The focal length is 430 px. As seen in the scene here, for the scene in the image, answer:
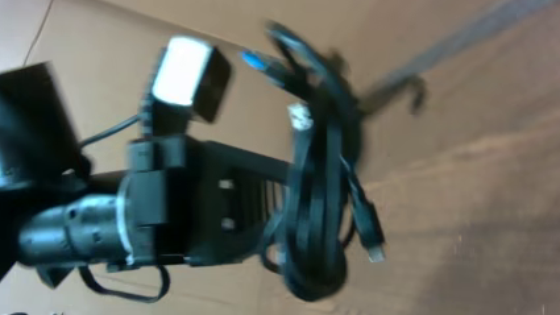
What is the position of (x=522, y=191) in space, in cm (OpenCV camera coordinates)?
(17.0, 2.4, 30.6)

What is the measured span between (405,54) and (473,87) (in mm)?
168

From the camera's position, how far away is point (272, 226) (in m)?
0.218

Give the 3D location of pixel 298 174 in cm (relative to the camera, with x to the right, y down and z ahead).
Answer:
(0.7, 0.7, 17.7)

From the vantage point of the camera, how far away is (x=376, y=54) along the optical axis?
2.108 feet

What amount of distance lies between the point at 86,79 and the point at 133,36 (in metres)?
0.158

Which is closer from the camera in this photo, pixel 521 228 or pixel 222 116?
pixel 521 228

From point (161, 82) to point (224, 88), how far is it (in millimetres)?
46

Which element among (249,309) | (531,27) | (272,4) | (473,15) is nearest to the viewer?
(531,27)

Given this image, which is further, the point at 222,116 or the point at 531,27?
the point at 222,116

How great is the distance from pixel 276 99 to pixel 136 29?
386 millimetres

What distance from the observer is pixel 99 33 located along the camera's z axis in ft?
3.379

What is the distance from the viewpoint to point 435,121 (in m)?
0.441

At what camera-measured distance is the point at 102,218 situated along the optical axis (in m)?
0.228

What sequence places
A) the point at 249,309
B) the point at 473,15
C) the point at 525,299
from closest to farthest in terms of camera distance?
the point at 525,299 → the point at 473,15 → the point at 249,309

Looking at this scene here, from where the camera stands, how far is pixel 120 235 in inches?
8.85

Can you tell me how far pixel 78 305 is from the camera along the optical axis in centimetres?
87.2

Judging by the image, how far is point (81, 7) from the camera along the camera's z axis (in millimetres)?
1026

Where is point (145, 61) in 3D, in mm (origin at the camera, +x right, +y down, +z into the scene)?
(-332, -236, 1050)

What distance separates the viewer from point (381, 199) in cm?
51.2

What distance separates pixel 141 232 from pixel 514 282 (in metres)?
0.247

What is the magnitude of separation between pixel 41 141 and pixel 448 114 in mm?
352

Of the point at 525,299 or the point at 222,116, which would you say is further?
the point at 222,116
